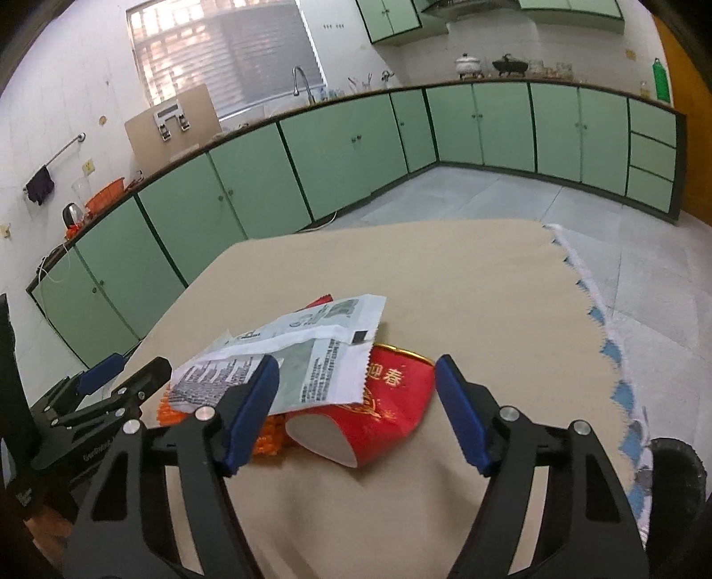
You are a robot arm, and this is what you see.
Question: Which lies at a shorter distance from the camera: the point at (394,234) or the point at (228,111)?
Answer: The point at (394,234)

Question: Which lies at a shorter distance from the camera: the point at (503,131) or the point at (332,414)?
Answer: The point at (332,414)

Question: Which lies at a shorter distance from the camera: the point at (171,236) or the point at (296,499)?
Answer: The point at (296,499)

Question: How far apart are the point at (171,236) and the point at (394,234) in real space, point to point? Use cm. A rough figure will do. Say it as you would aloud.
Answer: One hundred twenty-seven centimetres

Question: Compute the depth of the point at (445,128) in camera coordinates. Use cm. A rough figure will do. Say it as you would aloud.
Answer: One hundred eighty-three centimetres

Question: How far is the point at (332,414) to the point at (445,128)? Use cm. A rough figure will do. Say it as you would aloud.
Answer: Two hundred thirty centimetres

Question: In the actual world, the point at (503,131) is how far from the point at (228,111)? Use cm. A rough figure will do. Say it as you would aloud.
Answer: One hundred ninety-one centimetres

